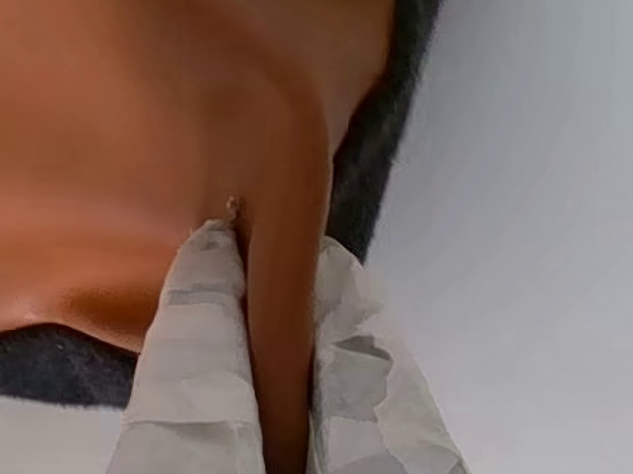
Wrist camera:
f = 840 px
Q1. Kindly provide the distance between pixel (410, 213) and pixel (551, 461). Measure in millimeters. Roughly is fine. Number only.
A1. 61

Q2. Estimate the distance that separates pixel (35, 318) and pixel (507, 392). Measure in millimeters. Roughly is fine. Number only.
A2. 98

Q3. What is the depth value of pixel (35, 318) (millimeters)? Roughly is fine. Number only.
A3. 167

